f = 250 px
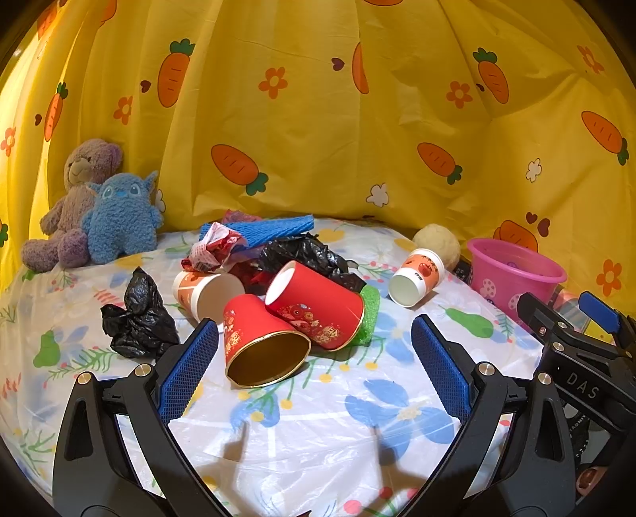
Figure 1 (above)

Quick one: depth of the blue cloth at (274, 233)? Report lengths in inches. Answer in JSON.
{"estimate_in": 12.0}
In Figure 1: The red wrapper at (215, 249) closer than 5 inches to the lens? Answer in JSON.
{"estimate": false}
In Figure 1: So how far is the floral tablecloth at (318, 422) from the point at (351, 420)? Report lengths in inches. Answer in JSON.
{"estimate_in": 1.1}
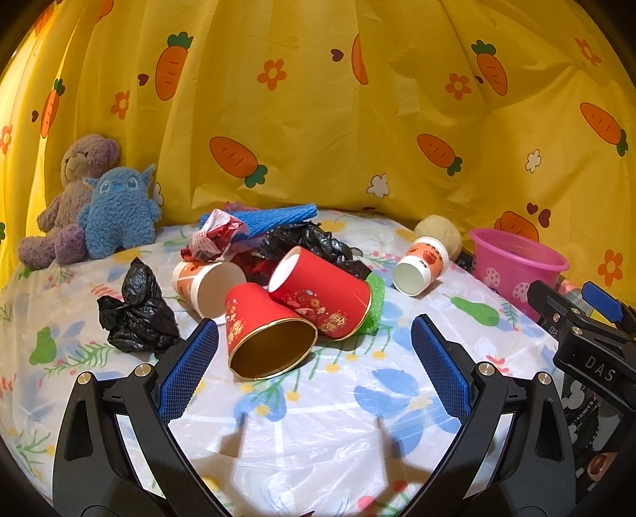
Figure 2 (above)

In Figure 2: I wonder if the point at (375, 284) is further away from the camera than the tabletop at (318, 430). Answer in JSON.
{"estimate": true}
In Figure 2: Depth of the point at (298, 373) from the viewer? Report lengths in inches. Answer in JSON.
{"estimate_in": 8.0}
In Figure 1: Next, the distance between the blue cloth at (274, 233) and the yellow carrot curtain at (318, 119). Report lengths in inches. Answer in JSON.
{"estimate_in": 12.3}
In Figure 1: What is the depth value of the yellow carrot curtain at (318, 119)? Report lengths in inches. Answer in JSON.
{"estimate_in": 18.3}
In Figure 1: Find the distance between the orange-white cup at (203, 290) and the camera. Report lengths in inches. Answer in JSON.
{"estimate_in": 9.2}
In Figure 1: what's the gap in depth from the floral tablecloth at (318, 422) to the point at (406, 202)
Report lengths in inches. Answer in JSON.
{"estimate_in": 17.4}
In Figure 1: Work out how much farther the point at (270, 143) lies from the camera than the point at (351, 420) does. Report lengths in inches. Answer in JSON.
{"estimate_in": 13.9}
